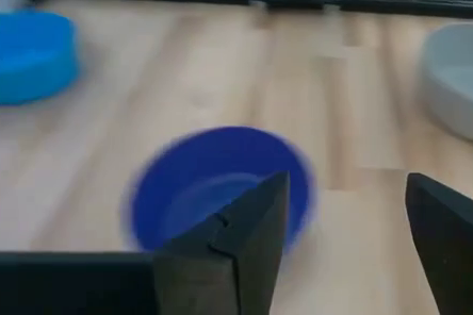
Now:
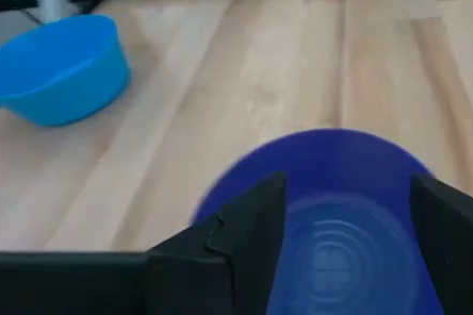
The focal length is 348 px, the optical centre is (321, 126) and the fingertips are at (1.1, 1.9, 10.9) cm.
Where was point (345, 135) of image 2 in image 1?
[258, 135]
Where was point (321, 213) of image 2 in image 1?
[230, 189]
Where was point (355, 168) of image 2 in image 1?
[260, 158]
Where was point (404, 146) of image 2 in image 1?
[298, 146]
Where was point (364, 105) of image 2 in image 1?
[276, 117]
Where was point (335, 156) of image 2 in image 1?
[246, 150]
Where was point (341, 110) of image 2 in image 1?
[258, 118]
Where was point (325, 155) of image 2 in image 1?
[240, 148]
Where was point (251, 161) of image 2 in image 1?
[183, 148]
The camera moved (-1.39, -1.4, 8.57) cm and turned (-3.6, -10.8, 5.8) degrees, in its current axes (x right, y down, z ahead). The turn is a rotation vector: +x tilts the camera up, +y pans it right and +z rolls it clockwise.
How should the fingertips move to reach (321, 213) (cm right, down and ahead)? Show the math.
In image 1: (230, 189)
Lens distortion: small
Corrected for the turn = (230, 189) rotated by (3.6, 10.8, -5.8) degrees = (303, 170)
Shift in y = 170 - 213 = -43 px
Pixels from centre = 170 - 126 = 44 px
Depth = (focal length * move down - pixels from centre * move ahead) / shift = (348 * (-1.4) - 44 * 8.57) / (-43) = (-487.2 - 377.08) / (-43) = -864.28 / (-43) = 20.1 cm
Right of the camera = (x - centre x) * depth / focal length = (321 - 321) * 20.1 / 348 = 0.0 cm
Down from the camera = (y - centre y) * depth / focal length = (213 - 126) * 20.1 / 348 = 5.0 cm
From the fingertips = (right, down, depth) - fingertips = (0.0, 5.0, 20.1) - (1.1, 1.9, 10.9) = (-1.1, 3.1, 9.2) cm
Between the fingers? no
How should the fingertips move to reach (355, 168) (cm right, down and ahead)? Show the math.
In image 1: (260, 158)
Lens distortion: small
Corrected for the turn = (260, 158) rotated by (3.6, 10.8, -5.8) degrees = (329, 138)
Shift in y = 138 - 168 = -30 px
Pixels from centre = 138 - 126 = 12 px
Depth = (focal length * move down - pixels from centre * move ahead) / shift = (348 * (-1.4) - 12 * 8.57) / (-30) = (-487.2 - 102.84) / (-30) = -590.04 / (-30) = 19.7 cm
Right of the camera = (x - centre x) * depth / focal length = (355 - 321) * 19.7 / 348 = 1.9 cm
Down from the camera = (y - centre y) * depth / focal length = (168 - 126) * 19.7 / 348 = 2.4 cm
From the fingertips = (right, down, depth) - fingertips = (1.9, 2.4, 19.7) - (1.1, 1.9, 10.9) = (0.8, 0.5, 8.8) cm
Between the fingers? no
